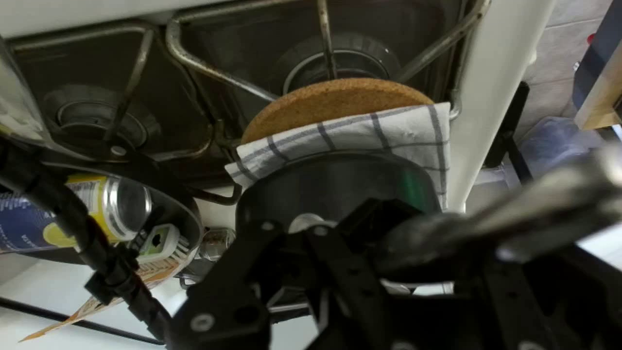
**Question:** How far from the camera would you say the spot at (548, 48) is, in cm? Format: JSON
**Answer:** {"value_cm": 131.7}

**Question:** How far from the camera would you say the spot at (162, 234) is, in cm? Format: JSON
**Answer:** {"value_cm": 36.0}

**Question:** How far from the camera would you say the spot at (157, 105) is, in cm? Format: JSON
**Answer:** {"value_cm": 32.0}

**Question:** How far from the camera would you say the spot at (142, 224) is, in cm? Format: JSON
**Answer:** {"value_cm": 28.0}

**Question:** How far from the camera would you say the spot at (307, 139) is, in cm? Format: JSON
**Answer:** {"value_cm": 22.0}

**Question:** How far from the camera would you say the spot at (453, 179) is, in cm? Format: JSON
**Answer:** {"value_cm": 42.1}

